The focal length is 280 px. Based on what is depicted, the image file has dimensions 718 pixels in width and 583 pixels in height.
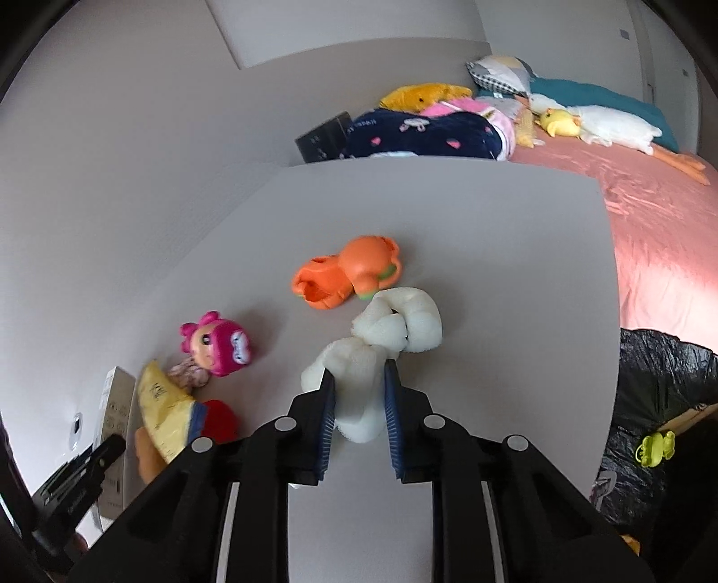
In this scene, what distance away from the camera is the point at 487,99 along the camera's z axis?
1.05 m

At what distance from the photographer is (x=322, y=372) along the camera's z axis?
10.7 centimetres

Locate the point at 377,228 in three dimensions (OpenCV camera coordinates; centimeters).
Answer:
(1.3, -6.5, 23.3)

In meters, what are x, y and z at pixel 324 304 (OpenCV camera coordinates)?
(-0.026, 0.001, 0.184)

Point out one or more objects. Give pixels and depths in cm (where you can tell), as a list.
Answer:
- crumpled white foam wrap (382, 332): 11.5 cm
- pink bed (660, 251)
- pink doll (216, 343): 15.4 cm
- orange toy (350, 274): 17.0 cm
- black bag (664, 377)
- table (471, 233): 19.3 cm

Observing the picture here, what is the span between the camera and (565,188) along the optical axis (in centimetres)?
19.5

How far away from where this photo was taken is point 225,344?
6.20 inches

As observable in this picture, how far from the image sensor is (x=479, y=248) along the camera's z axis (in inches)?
7.16

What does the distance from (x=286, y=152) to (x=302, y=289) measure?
1.269ft

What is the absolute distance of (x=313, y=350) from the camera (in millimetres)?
171

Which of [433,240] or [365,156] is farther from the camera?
[365,156]

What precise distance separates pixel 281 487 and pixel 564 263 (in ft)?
0.65

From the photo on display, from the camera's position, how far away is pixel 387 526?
0.308 ft

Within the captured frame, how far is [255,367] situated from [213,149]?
0.36 m

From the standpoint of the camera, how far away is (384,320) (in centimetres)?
11.8

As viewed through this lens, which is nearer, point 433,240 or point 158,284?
point 433,240

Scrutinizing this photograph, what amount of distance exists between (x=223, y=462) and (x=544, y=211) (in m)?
0.26

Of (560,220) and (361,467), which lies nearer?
(361,467)
